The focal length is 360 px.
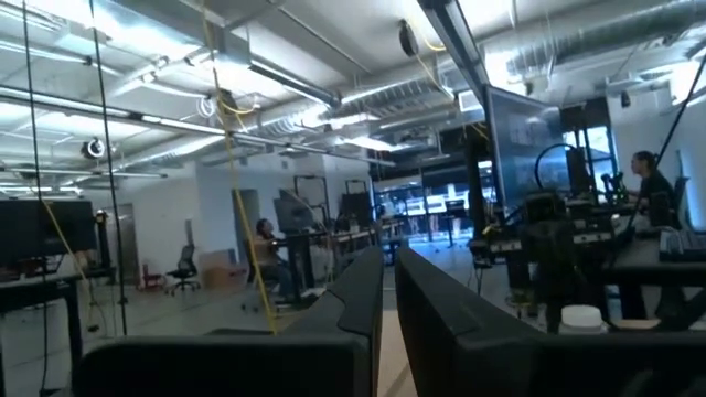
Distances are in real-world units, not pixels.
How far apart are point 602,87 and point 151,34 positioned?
16.733ft

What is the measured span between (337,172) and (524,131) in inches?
152.02

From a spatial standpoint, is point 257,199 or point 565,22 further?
point 257,199

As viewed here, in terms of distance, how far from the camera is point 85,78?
339.5cm

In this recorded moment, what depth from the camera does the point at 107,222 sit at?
104.97 inches

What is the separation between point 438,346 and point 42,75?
175.79 inches

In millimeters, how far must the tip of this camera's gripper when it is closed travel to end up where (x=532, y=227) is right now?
536

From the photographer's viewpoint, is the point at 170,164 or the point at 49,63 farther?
the point at 170,164

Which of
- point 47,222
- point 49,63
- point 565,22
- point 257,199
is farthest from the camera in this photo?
point 257,199

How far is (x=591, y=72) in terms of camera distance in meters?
4.413

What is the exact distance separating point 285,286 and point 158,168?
2.453m

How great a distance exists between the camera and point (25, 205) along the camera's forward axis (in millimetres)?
2291

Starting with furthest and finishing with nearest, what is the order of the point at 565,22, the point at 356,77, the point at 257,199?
the point at 257,199 → the point at 356,77 → the point at 565,22

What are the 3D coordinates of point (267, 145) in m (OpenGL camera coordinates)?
(-1.274, 0.822, -5.154)

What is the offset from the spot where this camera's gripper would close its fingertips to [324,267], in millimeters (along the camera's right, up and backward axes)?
(-421, -847, -4628)

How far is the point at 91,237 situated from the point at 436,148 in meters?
3.937

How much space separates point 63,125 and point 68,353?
283.8 cm

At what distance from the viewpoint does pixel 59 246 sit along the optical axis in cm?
238.7

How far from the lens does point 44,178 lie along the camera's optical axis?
429.0cm

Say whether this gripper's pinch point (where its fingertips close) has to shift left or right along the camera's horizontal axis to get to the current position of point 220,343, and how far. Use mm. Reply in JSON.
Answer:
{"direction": "left", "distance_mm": 24}

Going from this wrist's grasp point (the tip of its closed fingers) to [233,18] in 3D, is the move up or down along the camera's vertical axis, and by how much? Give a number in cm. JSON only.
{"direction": "up", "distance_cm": 149.7}

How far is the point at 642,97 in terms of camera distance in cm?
449.3

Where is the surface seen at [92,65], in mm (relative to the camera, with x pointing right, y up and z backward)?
(-2449, 1267, -3281)

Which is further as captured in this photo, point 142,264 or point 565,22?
point 142,264

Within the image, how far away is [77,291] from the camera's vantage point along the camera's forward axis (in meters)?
2.505

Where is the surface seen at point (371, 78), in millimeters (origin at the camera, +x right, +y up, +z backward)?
(189, 1529, -4431)

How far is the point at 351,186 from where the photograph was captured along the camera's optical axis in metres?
5.022
